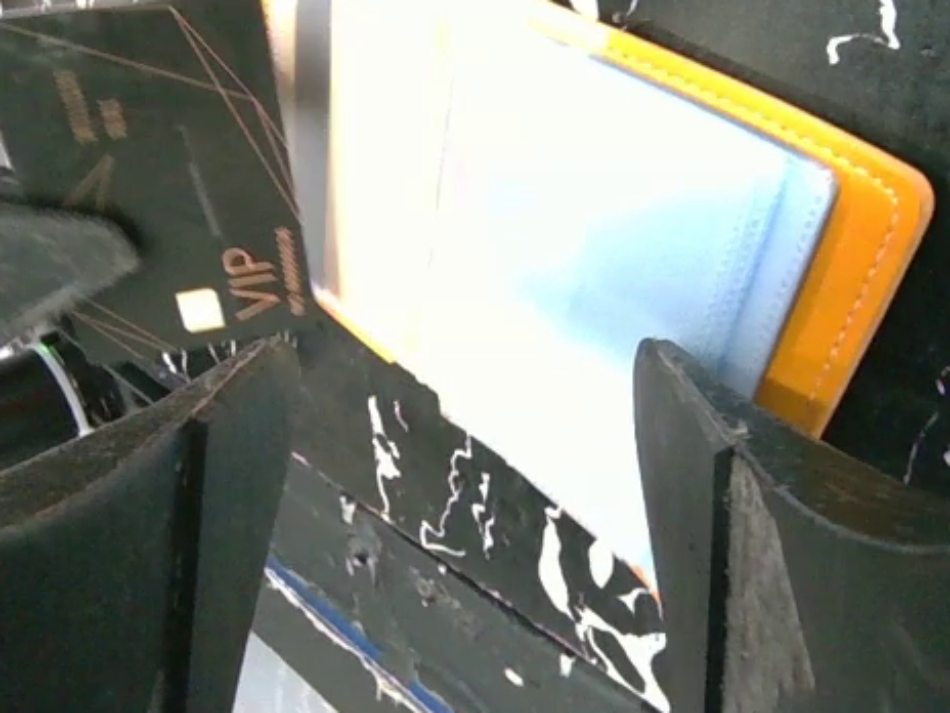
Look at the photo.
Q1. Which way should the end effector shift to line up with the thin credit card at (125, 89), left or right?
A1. Left.

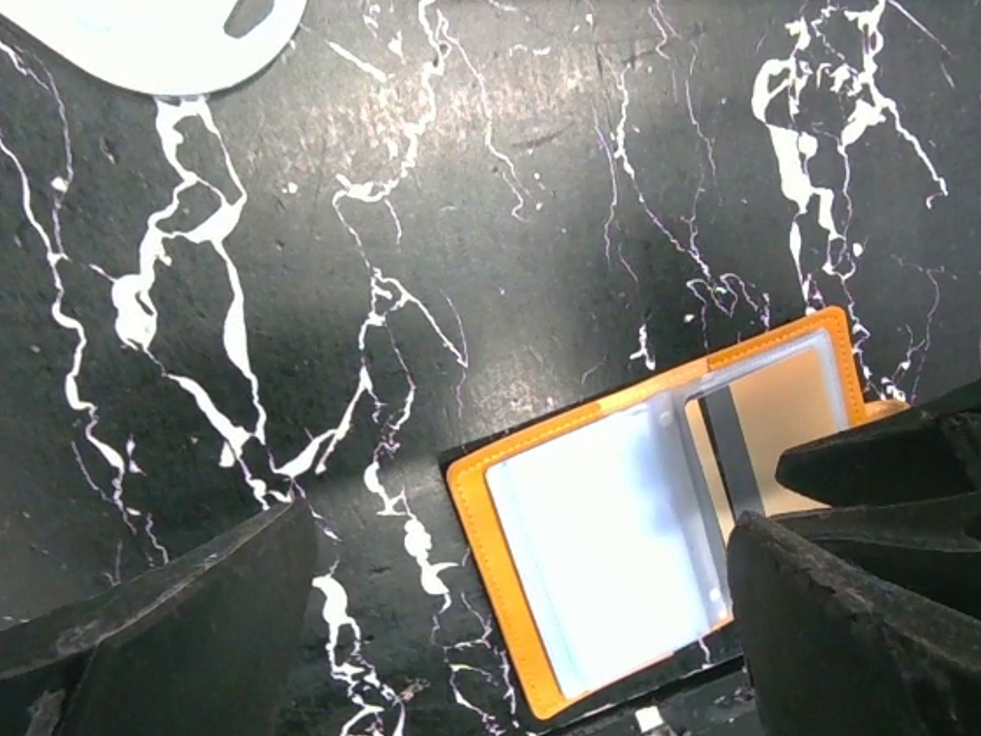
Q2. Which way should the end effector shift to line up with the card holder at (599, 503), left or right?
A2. Right.

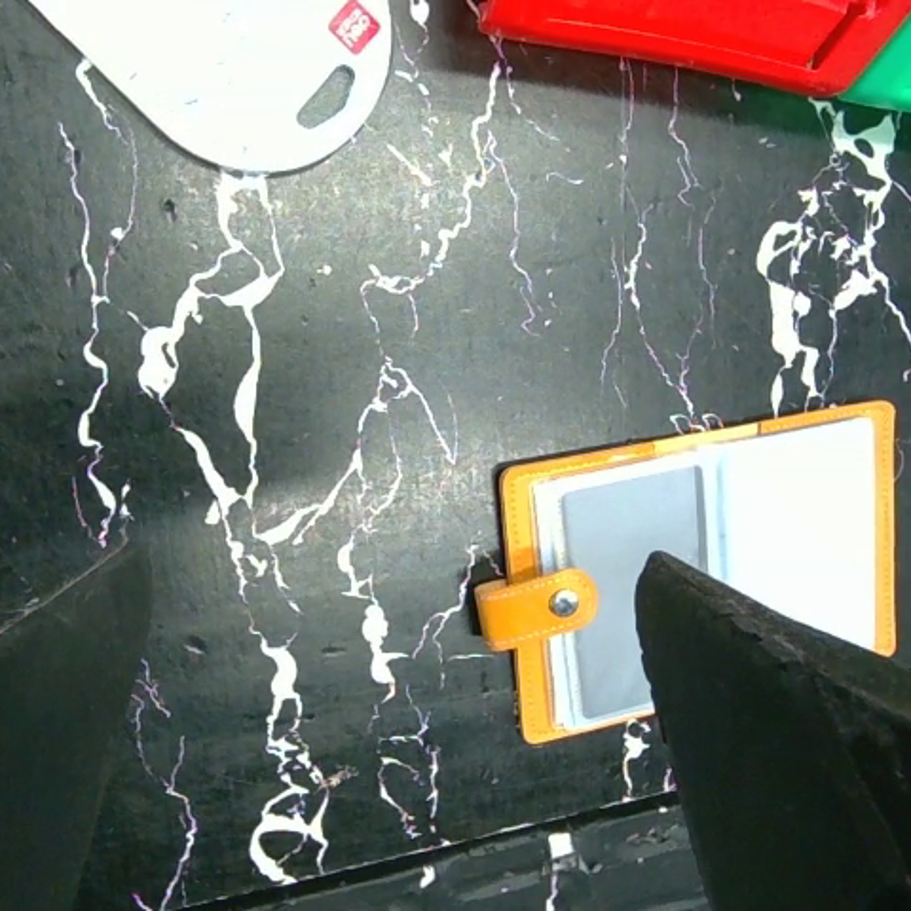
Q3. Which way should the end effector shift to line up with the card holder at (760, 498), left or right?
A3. Right.

